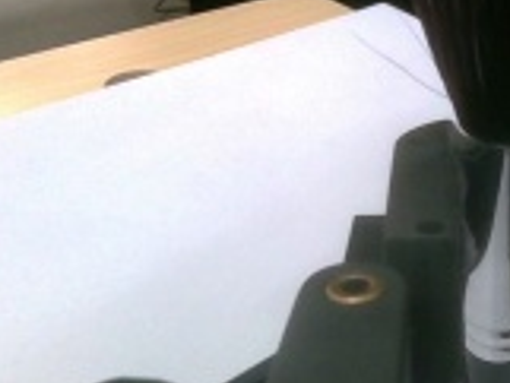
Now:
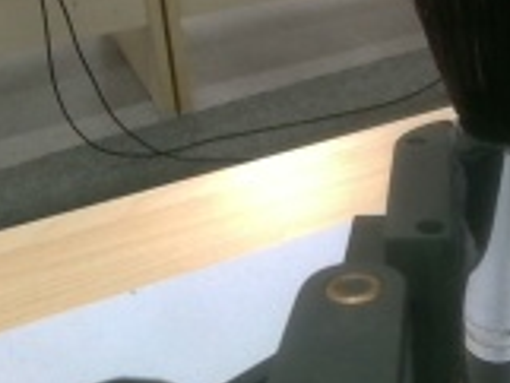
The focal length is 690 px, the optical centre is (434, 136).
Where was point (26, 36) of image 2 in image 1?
out of view
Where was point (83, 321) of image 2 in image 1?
out of view
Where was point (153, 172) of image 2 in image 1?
out of view
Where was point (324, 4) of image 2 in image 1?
out of view
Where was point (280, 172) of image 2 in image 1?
out of view
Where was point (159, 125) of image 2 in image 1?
out of view
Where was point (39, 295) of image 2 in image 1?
out of view
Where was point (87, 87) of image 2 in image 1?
out of view
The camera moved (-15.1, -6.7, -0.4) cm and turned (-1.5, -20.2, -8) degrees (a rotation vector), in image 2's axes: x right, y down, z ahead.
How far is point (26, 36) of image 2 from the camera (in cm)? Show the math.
Same point in image 1: out of view, so can't triangulate
Depth by eye ~ 126.5 cm
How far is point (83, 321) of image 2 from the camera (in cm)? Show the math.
Same point in image 1: out of view, so can't triangulate
Depth by eye ~ 32.8 cm
